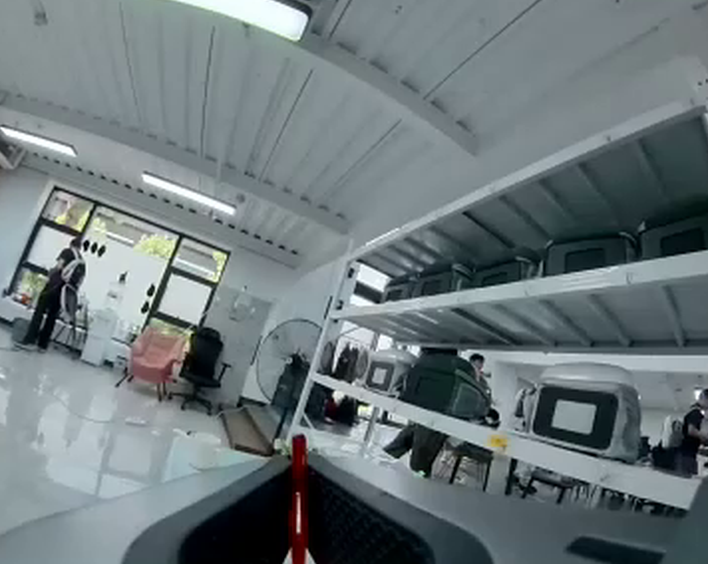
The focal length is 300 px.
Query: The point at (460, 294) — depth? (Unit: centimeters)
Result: roughly 108.2 cm
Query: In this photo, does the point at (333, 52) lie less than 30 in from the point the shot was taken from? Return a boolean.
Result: false
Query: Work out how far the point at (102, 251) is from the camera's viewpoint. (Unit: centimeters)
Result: roughly 368.3 cm
